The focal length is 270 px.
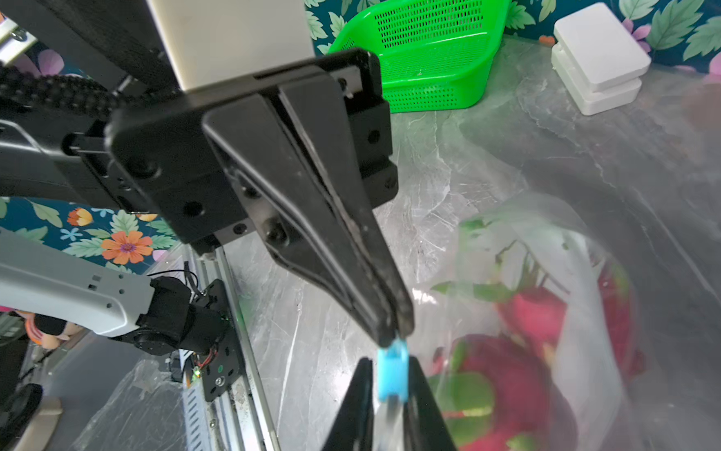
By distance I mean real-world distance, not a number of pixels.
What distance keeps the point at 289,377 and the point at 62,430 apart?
0.532 m

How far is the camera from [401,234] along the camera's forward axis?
0.432 metres

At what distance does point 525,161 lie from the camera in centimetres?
38.8

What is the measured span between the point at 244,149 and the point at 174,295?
443mm

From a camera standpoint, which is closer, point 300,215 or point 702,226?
point 300,215

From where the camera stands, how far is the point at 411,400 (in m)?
0.074

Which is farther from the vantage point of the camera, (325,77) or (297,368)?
(297,368)

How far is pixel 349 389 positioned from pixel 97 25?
0.161 metres

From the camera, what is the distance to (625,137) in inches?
13.22

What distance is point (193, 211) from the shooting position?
106 millimetres

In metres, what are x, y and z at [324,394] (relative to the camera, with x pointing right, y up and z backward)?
(-0.045, -0.209, -0.377)

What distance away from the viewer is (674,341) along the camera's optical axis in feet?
0.783

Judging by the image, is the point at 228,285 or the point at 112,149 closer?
the point at 112,149

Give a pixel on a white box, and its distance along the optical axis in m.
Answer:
(599, 59), 0.337 m

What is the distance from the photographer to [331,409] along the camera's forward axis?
7.4 cm

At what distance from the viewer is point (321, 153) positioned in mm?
84

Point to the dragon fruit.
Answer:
[514, 376]

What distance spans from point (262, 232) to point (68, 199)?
15.5 cm

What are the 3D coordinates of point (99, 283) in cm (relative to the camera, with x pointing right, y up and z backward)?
(-31.3, -6.4, -35.9)
